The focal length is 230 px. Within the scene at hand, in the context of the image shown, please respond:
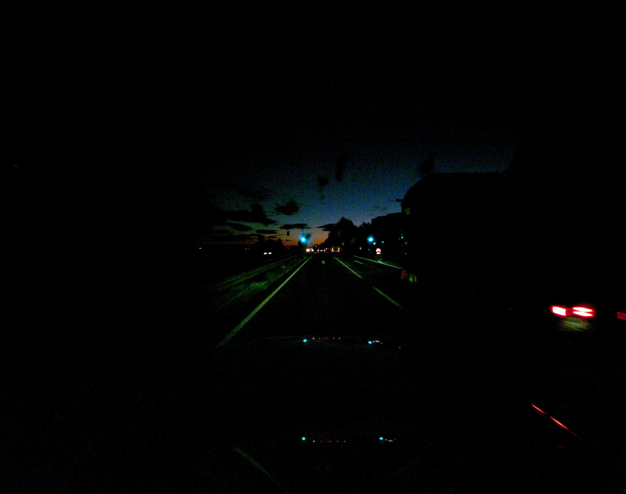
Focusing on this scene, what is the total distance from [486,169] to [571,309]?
4.46 m

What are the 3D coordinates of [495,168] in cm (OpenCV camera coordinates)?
(456, -195, 601)

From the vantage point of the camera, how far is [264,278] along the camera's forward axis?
9762 millimetres

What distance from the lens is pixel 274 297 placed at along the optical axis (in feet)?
23.4

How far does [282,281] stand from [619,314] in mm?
9183

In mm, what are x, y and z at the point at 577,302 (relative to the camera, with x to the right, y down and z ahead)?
(2903, 632, 2615)

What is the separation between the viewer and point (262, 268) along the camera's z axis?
1057 cm

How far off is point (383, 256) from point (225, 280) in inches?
1070

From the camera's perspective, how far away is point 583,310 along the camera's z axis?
2568 mm

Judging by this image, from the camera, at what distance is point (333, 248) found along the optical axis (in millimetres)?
63925

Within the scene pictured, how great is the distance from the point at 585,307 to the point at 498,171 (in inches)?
182

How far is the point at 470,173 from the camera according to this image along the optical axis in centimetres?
598

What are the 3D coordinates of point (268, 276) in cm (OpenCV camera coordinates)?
(-213, 131, 1014)

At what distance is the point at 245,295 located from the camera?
259 inches

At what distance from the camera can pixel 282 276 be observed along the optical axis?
12237mm

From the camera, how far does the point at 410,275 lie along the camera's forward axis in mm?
7715
